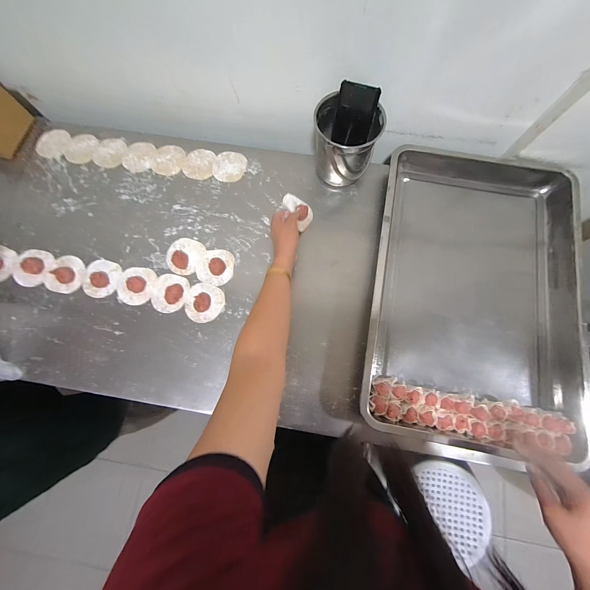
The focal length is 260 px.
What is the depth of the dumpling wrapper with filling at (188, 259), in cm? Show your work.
Edge pixels: (193, 239), (174, 273)
True size ≈ 8.3 cm
Size in pixels = √((193 - 174)² + (273 - 239)²) = 39 px
Distance from the camera = focal length · true size / size in pixels = 260 · 8.3 / 39 = 55.3 cm
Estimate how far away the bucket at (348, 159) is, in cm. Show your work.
Edge pixels: (337, 91), (337, 187)
True size ≈ 20.6 cm
Size in pixels = 187 - 91 = 96 px
Distance from the camera = focal length · true size / size in pixels = 260 · 20.6 / 96 = 55.8 cm
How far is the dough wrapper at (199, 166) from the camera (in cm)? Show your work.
Edge pixels: (183, 164), (214, 164)
True size ≈ 7.5 cm
Size in pixels = 214 - 183 = 31 px
Distance from the camera = focal length · true size / size in pixels = 260 · 7.5 / 31 = 62.9 cm
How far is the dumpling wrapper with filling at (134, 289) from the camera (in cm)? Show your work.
Edge pixels: (117, 287), (154, 287)
True size ≈ 8.0 cm
Size in pixels = 154 - 117 = 37 px
Distance from the camera = focal length · true size / size in pixels = 260 · 8.0 / 37 = 56.2 cm
